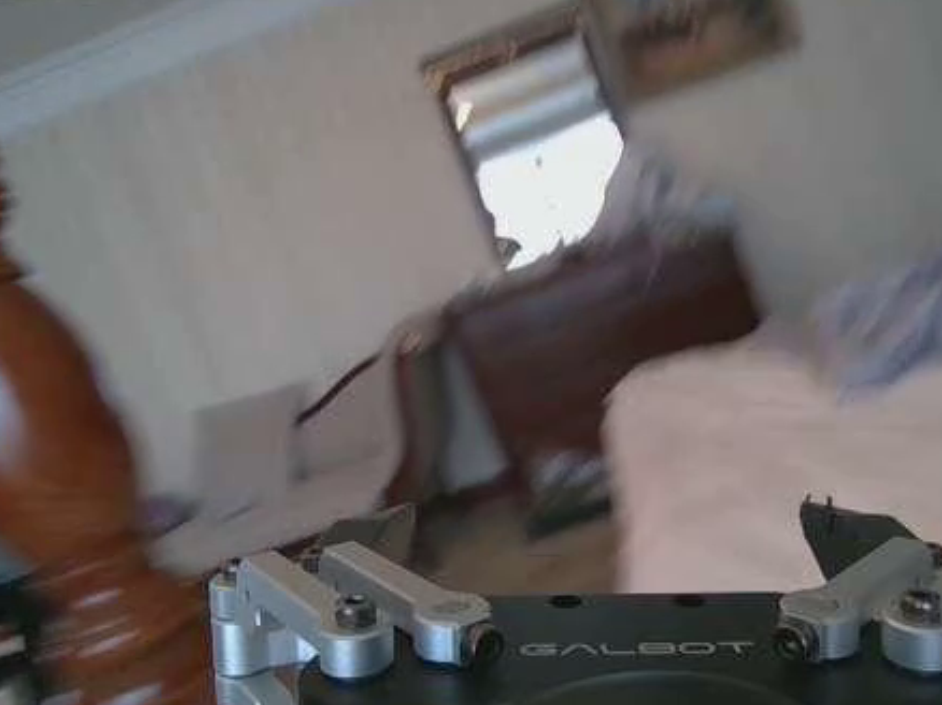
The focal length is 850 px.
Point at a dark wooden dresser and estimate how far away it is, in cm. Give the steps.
Location: (553, 336)
Edges: (481, 393), (747, 288)
Apparent size = sqrt((747 - 481)^2 + (393 - 288)^2) = 286 px
Physical size: about 108.8 cm
Distance = focal length * physical size / apparent size = 850 * 108.8 / 286 = 323.4 cm
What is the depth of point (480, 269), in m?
3.702
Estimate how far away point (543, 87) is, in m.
3.589
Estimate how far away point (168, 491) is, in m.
3.819
